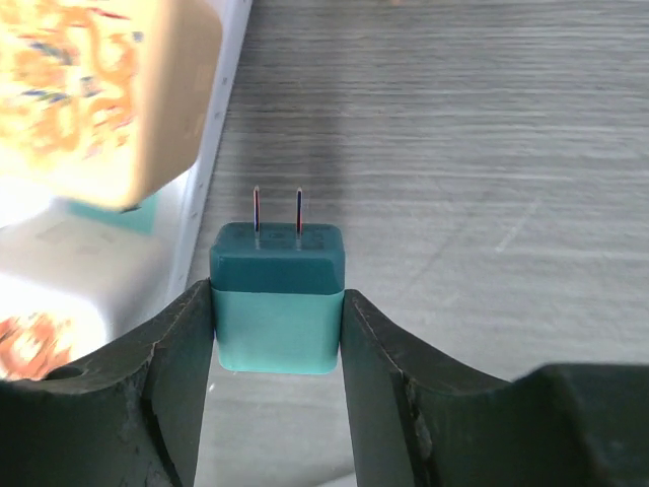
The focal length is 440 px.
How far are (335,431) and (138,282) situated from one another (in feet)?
0.485

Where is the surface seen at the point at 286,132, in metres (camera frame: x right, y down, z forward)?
(-0.016, -0.047, 0.184)

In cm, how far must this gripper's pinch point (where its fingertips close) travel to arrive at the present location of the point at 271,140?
7.1

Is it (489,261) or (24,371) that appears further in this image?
(489,261)

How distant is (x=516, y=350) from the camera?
21.6cm

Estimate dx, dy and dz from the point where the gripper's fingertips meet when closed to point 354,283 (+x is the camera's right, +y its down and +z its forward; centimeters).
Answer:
(3.0, 0.1, 5.7)

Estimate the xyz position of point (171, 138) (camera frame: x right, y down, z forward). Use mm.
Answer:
(-41, -28, 114)

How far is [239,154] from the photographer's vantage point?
0.613ft

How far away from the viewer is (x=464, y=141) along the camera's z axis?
0.185 meters

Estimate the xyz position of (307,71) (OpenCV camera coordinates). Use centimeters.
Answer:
(-0.7, -6.9, 17.6)

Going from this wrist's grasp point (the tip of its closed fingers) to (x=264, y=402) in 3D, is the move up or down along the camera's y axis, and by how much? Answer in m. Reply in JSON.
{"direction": "down", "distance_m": 0.066}

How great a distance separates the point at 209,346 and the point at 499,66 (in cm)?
15.0

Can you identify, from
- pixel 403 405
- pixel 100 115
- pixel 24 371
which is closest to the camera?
pixel 403 405

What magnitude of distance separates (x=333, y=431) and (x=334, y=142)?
0.494 ft

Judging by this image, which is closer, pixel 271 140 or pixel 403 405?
pixel 403 405

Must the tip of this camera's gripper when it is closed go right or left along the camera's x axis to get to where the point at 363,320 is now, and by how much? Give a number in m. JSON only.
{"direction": "right", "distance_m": 0.026}

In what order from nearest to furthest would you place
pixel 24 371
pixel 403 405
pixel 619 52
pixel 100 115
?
pixel 403 405 < pixel 100 115 < pixel 24 371 < pixel 619 52

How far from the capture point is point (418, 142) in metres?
0.185

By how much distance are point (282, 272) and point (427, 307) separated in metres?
0.102

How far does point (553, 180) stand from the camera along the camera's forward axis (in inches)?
7.45

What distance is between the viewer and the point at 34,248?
0.128 m

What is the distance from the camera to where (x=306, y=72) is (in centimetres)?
17.6

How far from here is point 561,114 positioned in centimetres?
18.1

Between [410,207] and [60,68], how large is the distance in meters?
0.141

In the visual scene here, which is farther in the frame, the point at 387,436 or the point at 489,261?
the point at 489,261

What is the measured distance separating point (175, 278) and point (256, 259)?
6.7 centimetres

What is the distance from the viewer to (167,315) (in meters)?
0.108
